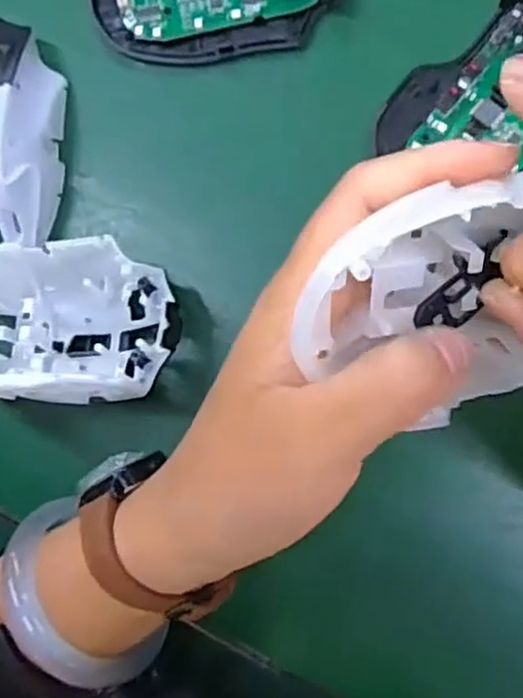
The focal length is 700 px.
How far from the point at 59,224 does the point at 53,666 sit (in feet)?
0.632

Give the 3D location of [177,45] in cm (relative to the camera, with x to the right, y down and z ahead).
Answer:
(-3.6, -13.6, 32.4)

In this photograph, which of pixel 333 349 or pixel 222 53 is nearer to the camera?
pixel 333 349

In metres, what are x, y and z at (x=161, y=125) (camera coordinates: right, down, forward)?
(-0.044, -0.103, 0.333)

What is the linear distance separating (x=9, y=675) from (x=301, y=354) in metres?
0.157

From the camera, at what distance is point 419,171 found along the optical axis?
0.179m

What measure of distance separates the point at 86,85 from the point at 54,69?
0.017 m

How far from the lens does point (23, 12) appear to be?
1.105ft

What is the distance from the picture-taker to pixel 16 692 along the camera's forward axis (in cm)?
24.4

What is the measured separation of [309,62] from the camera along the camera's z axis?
0.322m

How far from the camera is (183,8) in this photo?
319mm

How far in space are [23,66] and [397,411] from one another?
243mm

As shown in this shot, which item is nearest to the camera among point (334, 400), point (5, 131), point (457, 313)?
point (334, 400)

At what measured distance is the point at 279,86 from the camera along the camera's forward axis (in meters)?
0.325

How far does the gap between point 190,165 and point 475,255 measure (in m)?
0.183

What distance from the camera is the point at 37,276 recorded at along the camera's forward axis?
0.320 meters

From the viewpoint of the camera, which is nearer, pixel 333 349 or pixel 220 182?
pixel 333 349

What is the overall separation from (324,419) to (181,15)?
22.7 centimetres

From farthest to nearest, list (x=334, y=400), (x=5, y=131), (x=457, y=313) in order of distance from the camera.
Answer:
1. (x=5, y=131)
2. (x=457, y=313)
3. (x=334, y=400)

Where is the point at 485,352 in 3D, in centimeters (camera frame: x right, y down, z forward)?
(6.9, 0.1, 20.7)

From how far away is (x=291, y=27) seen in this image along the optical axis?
1.036 feet

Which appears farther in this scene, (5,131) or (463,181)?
(5,131)

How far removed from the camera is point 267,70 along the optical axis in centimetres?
32.4
